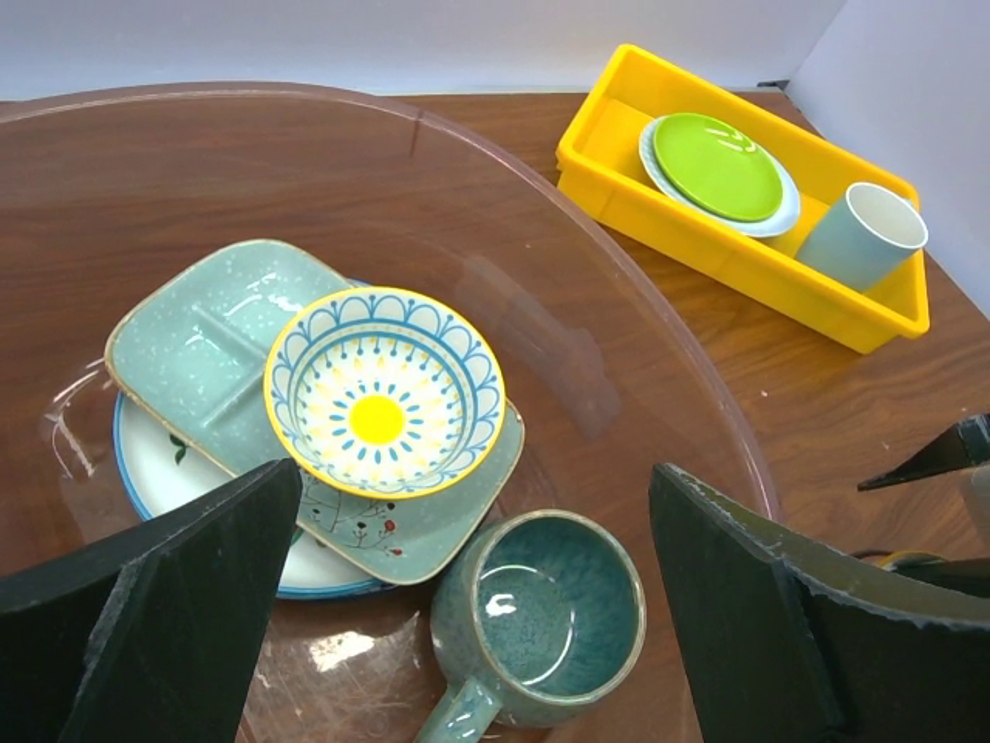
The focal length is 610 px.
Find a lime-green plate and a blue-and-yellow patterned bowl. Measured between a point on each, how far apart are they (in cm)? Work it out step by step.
Lime-green plate: pixel (716, 166), depth ≈ 62.5 cm
Blue-and-yellow patterned bowl: pixel (382, 383), depth ≈ 35.3 cm
Gap in the image plane ≈ 36.7 cm
Depth gap = 62.5 − 35.3 = 27.2 cm
Straight-line distance = √(gap in the image plane² + depth gap²) = √(36.7² + 27.2²) = 45.7 cm
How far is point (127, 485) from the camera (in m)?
0.288
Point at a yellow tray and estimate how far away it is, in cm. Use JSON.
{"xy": [641, 89], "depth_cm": 69.1}
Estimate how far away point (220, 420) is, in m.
0.318
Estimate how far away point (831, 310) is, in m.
0.556
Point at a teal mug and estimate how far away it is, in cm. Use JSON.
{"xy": [537, 619], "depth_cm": 35.5}
